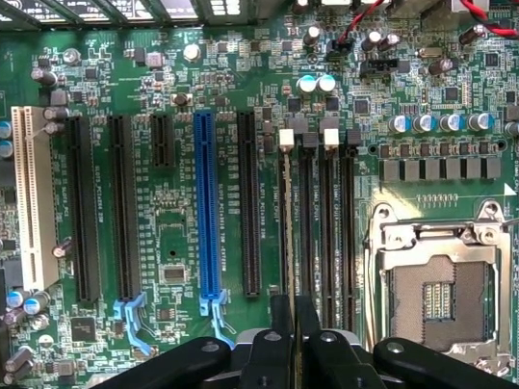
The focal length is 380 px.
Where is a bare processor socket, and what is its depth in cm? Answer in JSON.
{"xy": [437, 298], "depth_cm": 19.4}
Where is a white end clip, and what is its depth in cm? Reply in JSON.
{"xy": [287, 137], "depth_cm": 17.1}
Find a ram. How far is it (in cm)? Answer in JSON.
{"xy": [287, 218], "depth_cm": 18.8}
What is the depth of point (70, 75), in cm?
18.4
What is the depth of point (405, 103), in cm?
19.0
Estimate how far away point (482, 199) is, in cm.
19.3
